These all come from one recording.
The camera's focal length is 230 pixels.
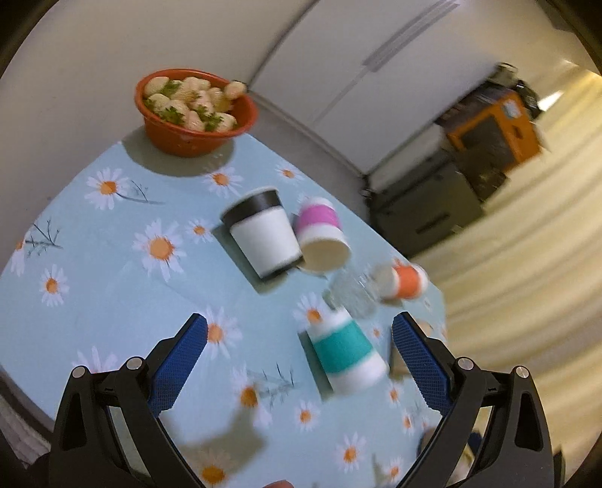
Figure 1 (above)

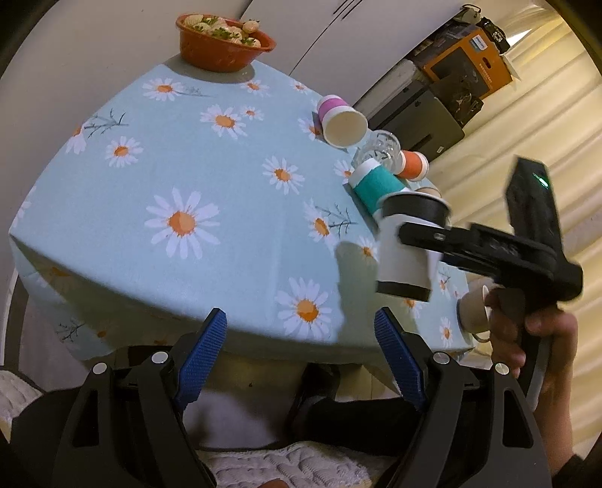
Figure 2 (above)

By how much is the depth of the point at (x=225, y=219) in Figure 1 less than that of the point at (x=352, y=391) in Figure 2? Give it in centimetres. 42.0 centimeters.
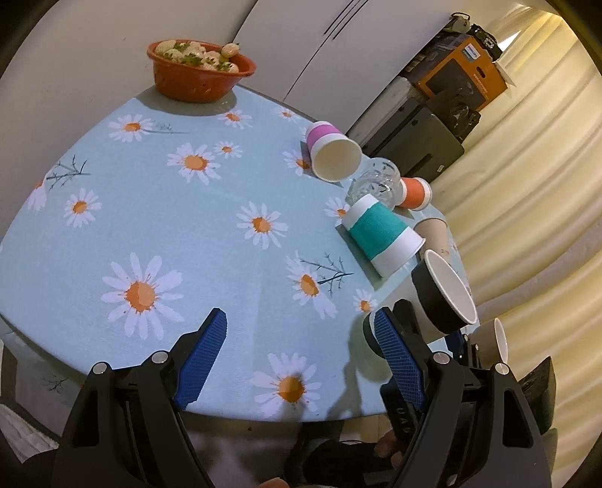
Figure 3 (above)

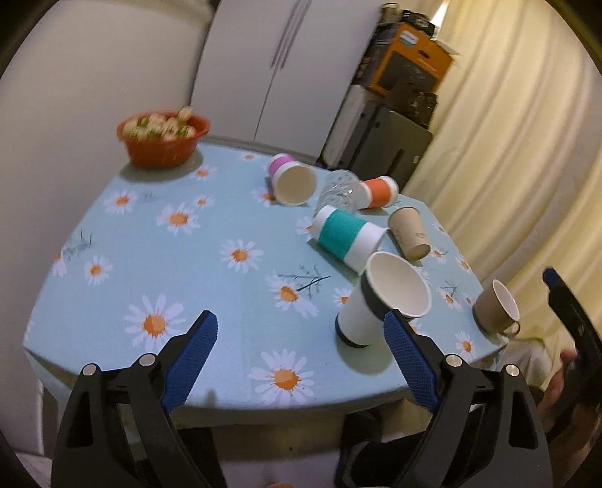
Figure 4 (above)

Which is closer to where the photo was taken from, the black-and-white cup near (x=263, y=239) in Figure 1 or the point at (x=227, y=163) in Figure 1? The black-and-white cup near (x=263, y=239) in Figure 1.
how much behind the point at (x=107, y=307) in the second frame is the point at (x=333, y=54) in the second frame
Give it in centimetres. Around 95.6 centimeters.
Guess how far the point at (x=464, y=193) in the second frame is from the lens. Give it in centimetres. Around 102.6 centimeters.
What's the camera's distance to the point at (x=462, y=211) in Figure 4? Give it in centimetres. Around 98.2 centimeters.
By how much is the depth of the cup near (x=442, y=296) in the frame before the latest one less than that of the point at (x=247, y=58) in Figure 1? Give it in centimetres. 75.2 centimeters.
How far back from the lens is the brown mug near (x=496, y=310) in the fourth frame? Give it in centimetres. Around 29.8 centimeters.
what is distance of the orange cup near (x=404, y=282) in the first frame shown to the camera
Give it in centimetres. Around 37.1 centimeters.
